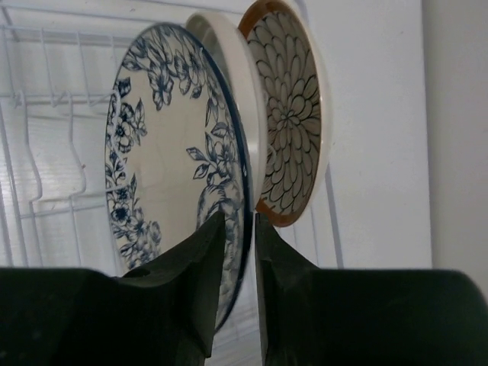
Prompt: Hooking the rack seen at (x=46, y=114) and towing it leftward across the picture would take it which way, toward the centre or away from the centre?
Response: Away from the centre.

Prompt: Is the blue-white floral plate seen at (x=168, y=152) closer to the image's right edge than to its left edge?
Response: No.

